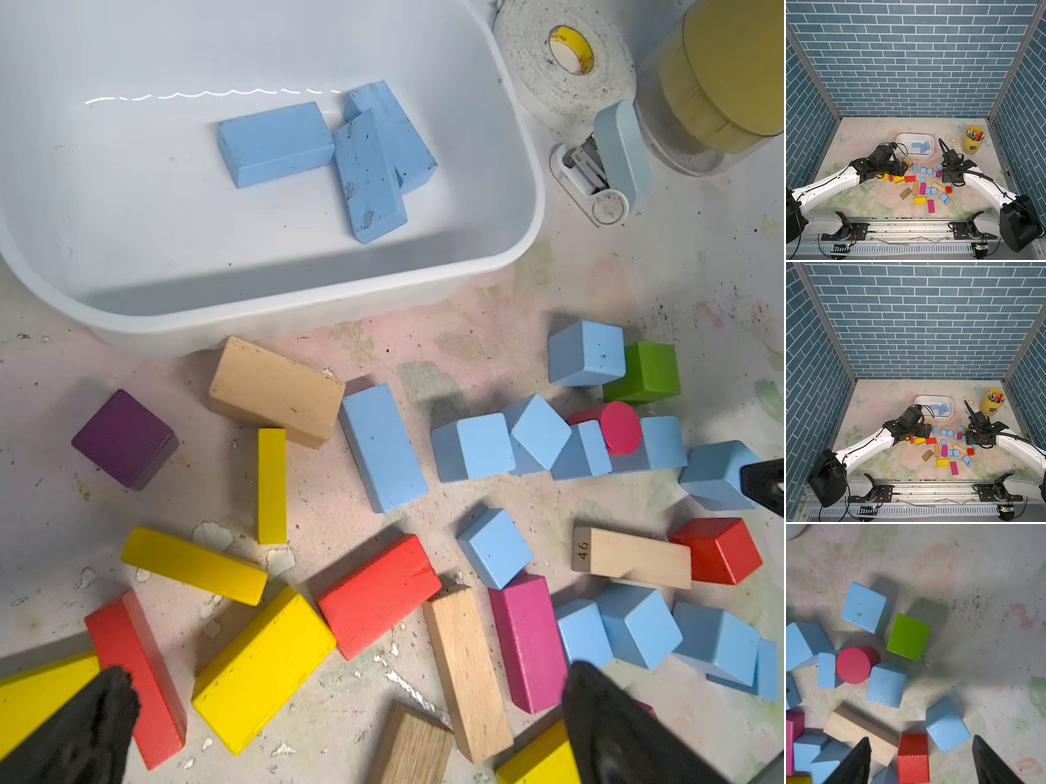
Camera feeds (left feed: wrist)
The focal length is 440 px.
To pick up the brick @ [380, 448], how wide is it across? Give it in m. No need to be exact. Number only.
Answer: 0.03
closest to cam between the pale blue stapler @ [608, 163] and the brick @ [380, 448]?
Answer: brick
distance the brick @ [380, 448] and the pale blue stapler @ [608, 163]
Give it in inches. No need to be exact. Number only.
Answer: 9
